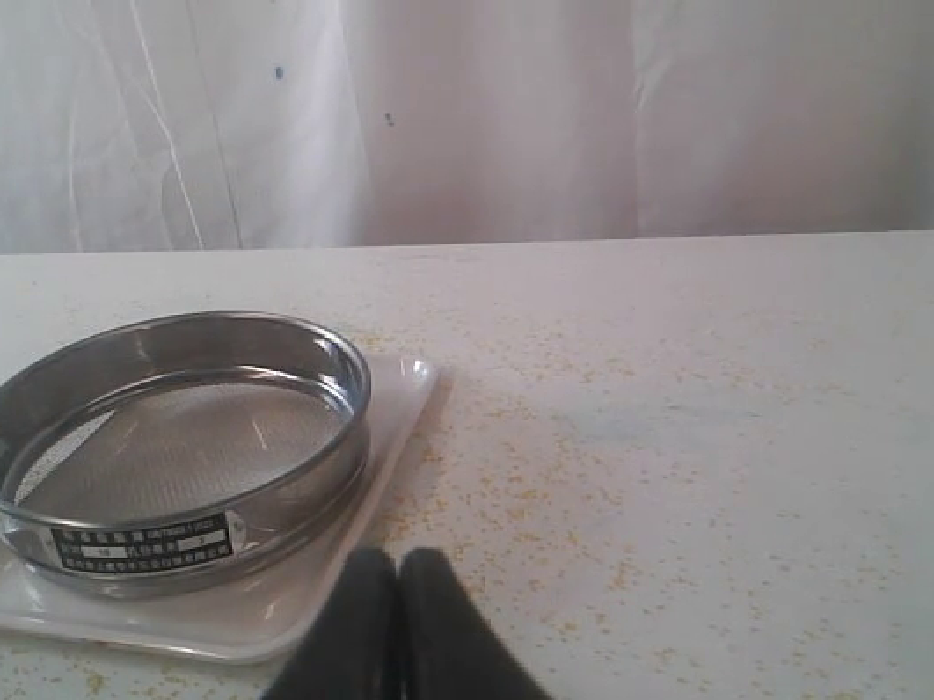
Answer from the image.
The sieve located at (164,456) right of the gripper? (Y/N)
N
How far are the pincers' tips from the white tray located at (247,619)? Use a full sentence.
The white tray located at (247,619) sits 0.273 metres from the gripper's fingertips.
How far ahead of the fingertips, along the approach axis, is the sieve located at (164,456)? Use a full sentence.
The sieve located at (164,456) lies ahead of the gripper tips, along the gripper axis, by 0.349 metres.
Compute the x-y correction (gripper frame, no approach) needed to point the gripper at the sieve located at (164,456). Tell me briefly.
Go 0.120 metres left and 0.136 metres down.
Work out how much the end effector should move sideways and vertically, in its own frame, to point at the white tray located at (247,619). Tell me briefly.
Move the gripper 0.057 metres left and 0.154 metres down.
